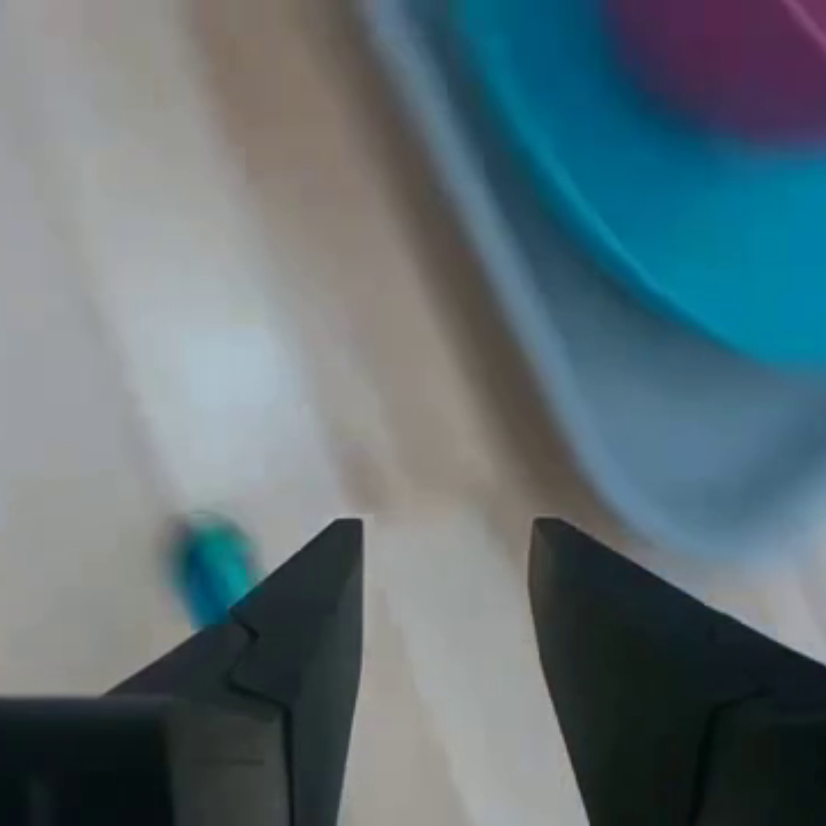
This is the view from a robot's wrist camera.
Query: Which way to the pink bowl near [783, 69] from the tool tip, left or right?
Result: right
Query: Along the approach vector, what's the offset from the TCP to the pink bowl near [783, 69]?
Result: 0.119 m
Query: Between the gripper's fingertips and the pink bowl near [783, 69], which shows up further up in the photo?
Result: the pink bowl near [783, 69]
